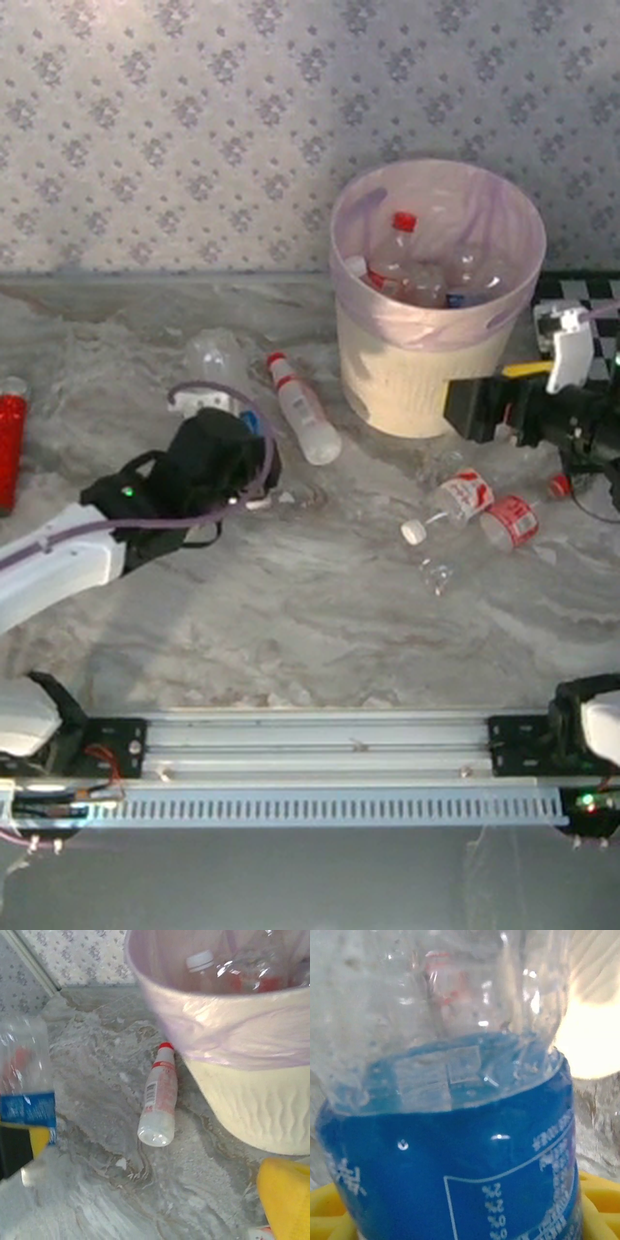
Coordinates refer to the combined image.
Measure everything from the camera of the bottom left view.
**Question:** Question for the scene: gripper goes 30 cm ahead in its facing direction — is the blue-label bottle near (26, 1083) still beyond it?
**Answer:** no

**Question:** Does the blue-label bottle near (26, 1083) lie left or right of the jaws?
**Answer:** left

